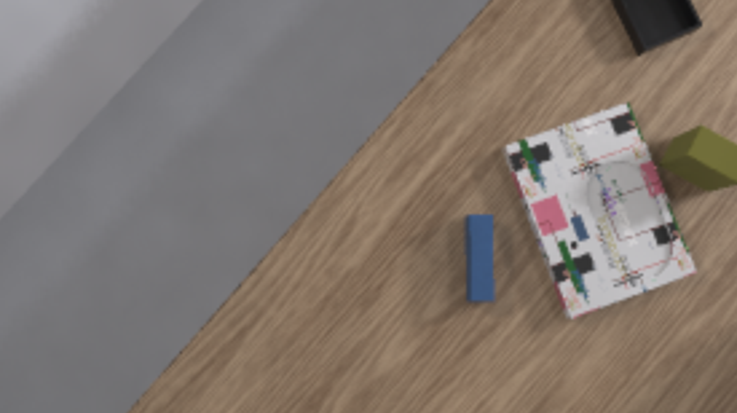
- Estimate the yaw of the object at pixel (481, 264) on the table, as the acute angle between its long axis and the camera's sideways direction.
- about 90 deg
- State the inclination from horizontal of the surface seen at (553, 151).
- about 0 deg
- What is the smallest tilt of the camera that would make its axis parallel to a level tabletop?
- about 85 deg
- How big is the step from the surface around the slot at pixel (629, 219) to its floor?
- about 0.3 cm
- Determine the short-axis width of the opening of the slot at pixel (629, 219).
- about 4.9 cm
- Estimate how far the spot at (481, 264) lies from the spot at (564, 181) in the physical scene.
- about 8.8 cm
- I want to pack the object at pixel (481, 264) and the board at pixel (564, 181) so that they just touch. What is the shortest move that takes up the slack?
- about 2.8 cm
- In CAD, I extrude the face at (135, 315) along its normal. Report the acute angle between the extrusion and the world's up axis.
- about 0 deg
